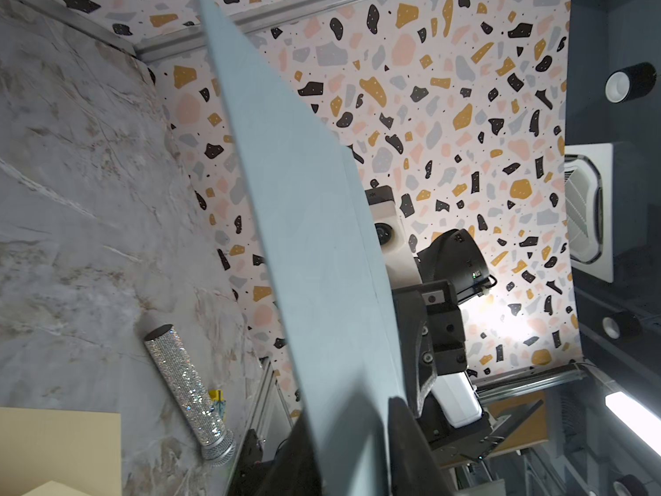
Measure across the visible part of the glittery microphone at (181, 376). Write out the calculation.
Actual size ≈ 23.2 cm
Endpoints: (157, 329), (226, 463)
Size in the image = √((226 - 157)² + (463 - 329)²) = 151 px
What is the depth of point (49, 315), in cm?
29.8
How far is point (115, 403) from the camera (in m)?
0.346
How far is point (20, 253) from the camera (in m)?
0.286
